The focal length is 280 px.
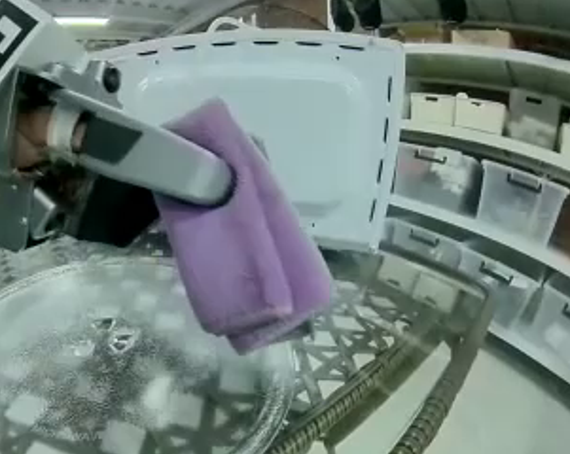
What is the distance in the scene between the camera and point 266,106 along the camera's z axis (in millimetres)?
312

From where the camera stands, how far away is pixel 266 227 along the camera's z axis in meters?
0.15

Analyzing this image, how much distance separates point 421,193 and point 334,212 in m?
1.54

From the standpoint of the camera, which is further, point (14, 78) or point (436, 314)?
point (436, 314)

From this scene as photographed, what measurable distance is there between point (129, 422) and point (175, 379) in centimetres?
4.2

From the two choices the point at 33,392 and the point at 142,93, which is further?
the point at 142,93

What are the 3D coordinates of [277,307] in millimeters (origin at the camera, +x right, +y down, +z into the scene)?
(-2, 38, 136)

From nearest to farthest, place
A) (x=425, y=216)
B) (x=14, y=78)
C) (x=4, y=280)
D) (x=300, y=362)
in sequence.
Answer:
(x=14, y=78) → (x=300, y=362) → (x=4, y=280) → (x=425, y=216)

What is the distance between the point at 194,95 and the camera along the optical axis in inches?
12.06

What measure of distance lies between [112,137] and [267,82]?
21.9 centimetres

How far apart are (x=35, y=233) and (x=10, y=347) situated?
9.2 centimetres

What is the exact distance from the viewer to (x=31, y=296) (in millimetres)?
171

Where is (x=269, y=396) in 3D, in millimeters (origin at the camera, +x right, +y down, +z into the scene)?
(-3, 93, 145)

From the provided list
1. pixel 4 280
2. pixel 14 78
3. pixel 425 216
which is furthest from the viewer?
pixel 425 216

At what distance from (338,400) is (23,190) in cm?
23.3

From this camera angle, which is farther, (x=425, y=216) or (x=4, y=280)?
(x=425, y=216)

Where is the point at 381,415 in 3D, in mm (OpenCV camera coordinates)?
(67, 106, 155)

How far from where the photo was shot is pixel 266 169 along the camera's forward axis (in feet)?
0.52

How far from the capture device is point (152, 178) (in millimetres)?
133

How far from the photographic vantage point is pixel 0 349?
12.2 cm

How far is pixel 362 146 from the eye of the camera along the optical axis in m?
0.34

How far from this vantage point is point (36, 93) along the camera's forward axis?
0.387 ft

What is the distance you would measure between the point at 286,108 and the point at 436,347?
0.862 ft
